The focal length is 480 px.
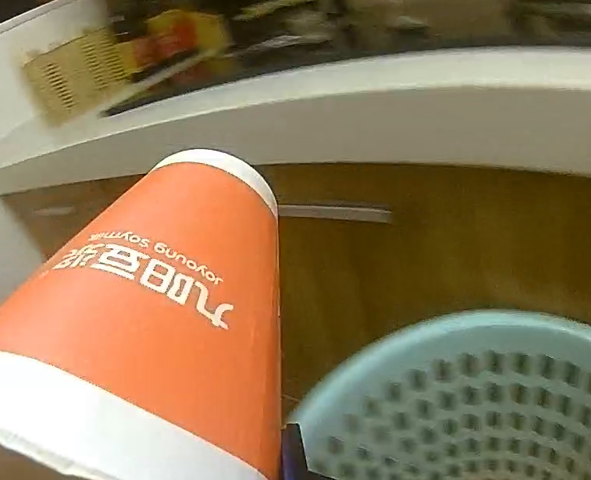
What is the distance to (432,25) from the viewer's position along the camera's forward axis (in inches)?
14.81

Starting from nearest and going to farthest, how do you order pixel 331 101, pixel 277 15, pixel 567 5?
pixel 331 101
pixel 567 5
pixel 277 15

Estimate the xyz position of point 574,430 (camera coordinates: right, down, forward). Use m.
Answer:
(0.219, 0.135, 0.305)

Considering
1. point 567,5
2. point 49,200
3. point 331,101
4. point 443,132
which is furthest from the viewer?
point 49,200

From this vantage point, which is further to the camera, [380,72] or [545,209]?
[380,72]

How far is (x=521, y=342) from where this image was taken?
0.315 meters

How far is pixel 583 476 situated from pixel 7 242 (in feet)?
3.101

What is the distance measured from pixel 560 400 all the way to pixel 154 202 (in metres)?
0.325

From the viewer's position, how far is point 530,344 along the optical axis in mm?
311

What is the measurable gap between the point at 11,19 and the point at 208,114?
715 mm

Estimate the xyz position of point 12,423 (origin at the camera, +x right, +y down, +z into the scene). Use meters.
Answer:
(-0.046, 0.028, 0.064)

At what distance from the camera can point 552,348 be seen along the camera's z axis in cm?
30.1

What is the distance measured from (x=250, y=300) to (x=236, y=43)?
590 mm

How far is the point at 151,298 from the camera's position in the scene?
95 millimetres

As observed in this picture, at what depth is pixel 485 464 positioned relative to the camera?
373 millimetres

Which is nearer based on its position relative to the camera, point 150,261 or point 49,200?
point 150,261

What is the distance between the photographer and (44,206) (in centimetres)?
69.7

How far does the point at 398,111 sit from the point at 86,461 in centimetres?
25.6

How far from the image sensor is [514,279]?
1.028 ft

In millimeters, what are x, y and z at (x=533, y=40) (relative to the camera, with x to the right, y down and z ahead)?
(160, -141, 279)

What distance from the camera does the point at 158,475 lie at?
0.069m

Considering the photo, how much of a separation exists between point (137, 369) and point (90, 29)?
0.971m

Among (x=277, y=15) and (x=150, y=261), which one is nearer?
(x=150, y=261)
